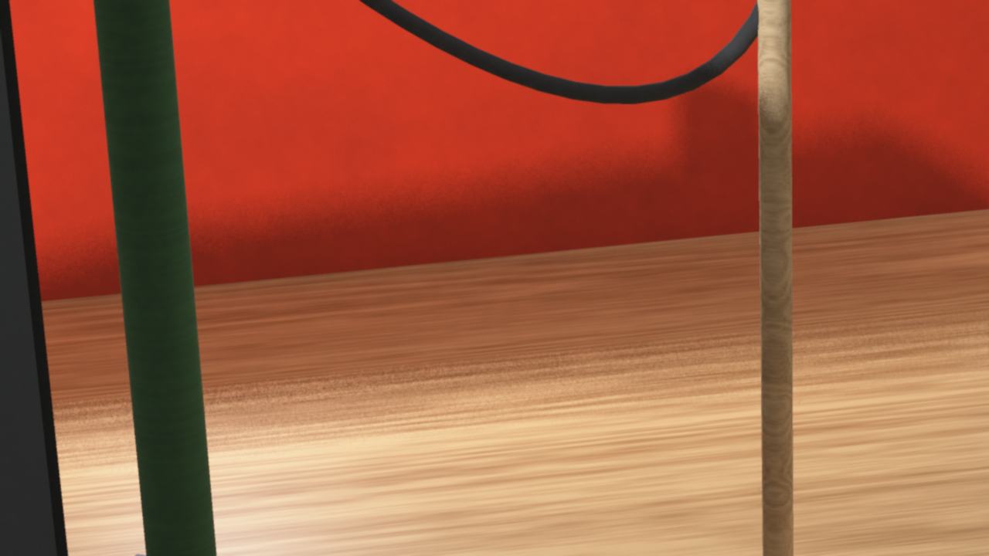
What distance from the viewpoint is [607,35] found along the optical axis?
1628 millimetres

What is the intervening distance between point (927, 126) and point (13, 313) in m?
1.027

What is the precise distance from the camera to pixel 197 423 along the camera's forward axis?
3.851ft

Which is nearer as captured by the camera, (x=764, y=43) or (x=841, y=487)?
(x=764, y=43)

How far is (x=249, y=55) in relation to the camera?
159.7 centimetres

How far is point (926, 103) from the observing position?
1676 millimetres

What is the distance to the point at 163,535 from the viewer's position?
1185mm

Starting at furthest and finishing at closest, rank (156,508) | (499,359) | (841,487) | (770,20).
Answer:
(499,359), (841,487), (156,508), (770,20)

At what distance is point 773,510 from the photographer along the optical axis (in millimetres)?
1102

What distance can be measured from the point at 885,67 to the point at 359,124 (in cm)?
31.3

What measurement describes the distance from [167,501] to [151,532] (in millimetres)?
18

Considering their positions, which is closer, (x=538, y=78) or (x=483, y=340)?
(x=538, y=78)

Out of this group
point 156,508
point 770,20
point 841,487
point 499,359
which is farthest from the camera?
point 499,359

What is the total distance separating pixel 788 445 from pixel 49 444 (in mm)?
411

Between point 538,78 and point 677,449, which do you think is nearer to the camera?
point 538,78

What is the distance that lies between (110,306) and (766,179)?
64.8 centimetres

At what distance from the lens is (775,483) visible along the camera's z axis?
1.097m

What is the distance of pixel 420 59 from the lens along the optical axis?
1615 millimetres

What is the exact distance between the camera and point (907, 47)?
1.661 m

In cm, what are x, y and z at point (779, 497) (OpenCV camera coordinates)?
(11.1, 8.6, 109.9)

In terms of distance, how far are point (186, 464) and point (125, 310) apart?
71 millimetres

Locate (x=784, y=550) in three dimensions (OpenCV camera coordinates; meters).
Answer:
(0.114, 0.107, 1.108)

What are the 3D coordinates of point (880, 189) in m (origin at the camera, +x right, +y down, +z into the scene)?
(0.231, -0.053, 1.690)
